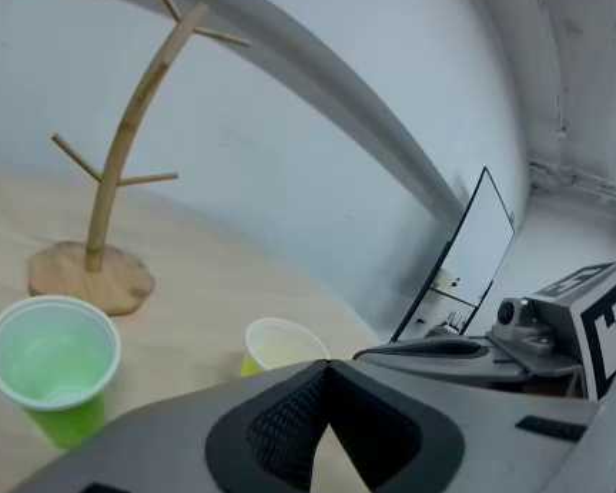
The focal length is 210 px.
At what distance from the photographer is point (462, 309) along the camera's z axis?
92.73 inches

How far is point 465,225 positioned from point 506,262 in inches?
109.42

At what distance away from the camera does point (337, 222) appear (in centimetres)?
109.5

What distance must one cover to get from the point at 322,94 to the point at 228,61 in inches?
15.55

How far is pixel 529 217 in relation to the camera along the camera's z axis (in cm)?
256.0

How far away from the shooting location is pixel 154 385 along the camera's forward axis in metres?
0.144

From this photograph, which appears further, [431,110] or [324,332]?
[431,110]

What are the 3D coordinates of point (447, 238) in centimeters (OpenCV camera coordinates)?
(121.6, -7.2, 166.8)

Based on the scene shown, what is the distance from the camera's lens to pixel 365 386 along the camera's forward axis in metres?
0.074

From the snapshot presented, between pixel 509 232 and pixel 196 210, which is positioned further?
pixel 509 232

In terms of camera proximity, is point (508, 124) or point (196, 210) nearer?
point (196, 210)

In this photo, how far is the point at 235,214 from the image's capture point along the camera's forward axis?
0.851 metres

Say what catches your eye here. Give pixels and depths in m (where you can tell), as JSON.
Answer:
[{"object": "yellow cup", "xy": [278, 348], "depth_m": 0.196}, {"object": "green cup", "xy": [53, 369]}, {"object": "tree", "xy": [127, 141]}]

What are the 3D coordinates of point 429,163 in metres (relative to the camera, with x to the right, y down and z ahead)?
(0.670, -0.470, 1.044)

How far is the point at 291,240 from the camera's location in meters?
1.010

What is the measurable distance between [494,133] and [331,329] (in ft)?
6.776

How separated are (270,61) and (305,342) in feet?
3.056

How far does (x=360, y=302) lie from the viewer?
1.425 meters
